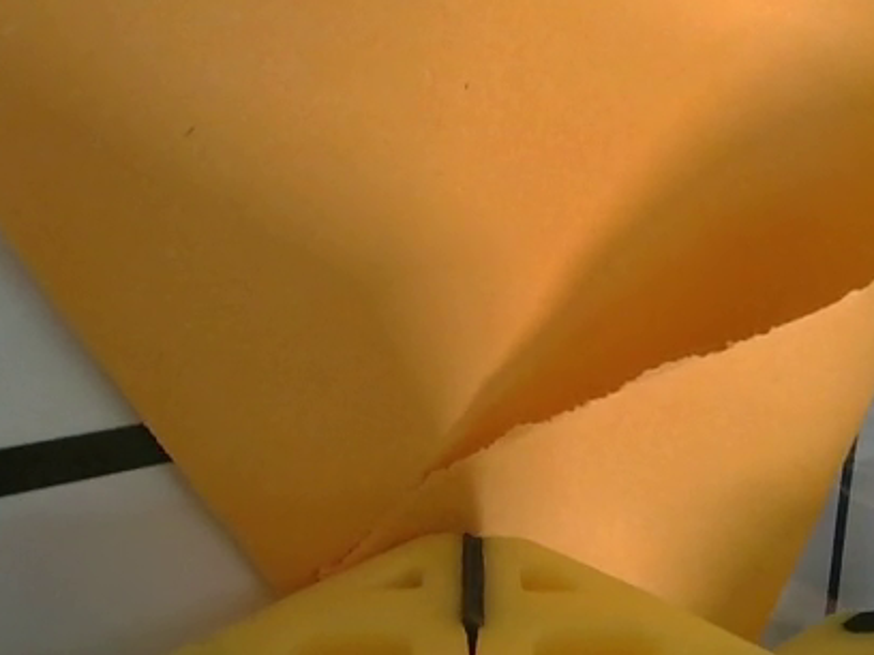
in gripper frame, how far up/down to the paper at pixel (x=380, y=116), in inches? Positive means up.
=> 2.0
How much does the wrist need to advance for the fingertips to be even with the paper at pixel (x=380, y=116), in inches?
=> 0.3
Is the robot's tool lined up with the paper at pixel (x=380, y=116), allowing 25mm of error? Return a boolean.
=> false
